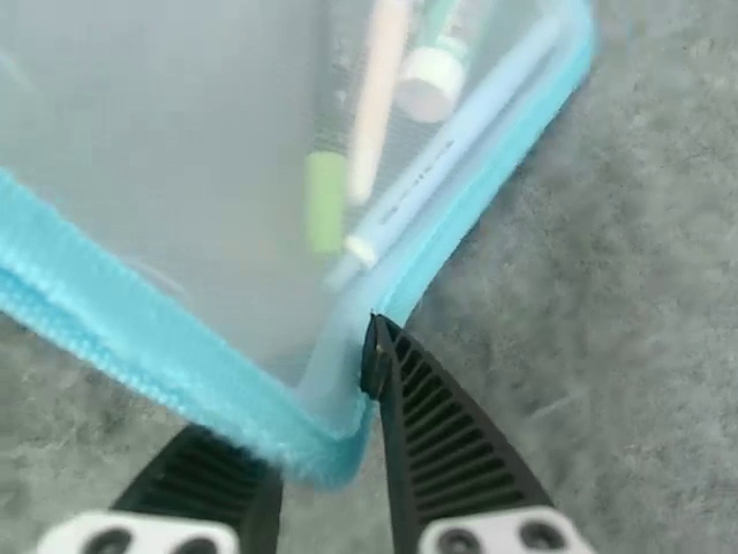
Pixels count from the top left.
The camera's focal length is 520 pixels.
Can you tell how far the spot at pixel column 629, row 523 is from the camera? Around 19.6 centimetres
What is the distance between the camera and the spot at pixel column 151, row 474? Around 8.1 centimetres
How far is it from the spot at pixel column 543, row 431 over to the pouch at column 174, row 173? Around 15.0 centimetres
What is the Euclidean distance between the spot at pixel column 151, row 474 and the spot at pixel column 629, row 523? Around 18.3 centimetres
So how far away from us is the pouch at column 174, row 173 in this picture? Around 14.2 centimetres
